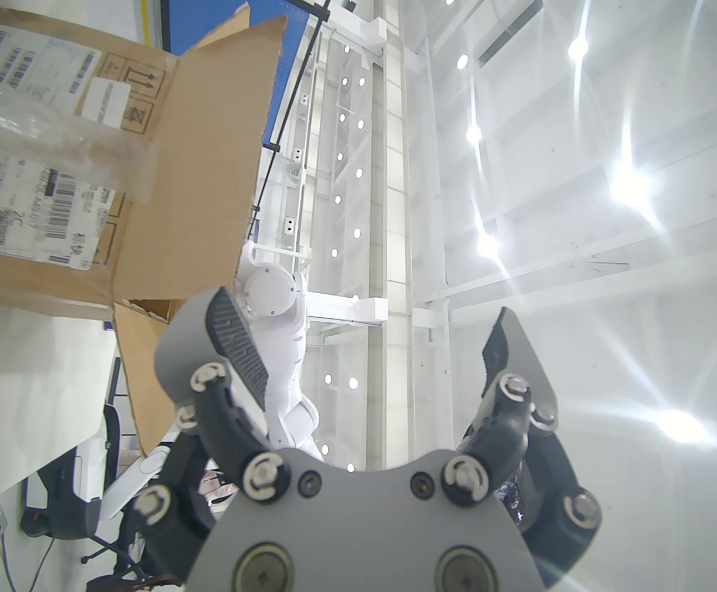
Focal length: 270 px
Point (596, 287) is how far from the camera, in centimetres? ~279.3 cm
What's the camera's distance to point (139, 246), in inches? ~7.2 in
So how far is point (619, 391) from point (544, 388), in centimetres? ~361.4 cm
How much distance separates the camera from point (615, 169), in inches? ~104.8 in
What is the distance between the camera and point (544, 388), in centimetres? ~8.2 cm
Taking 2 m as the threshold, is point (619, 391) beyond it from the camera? yes
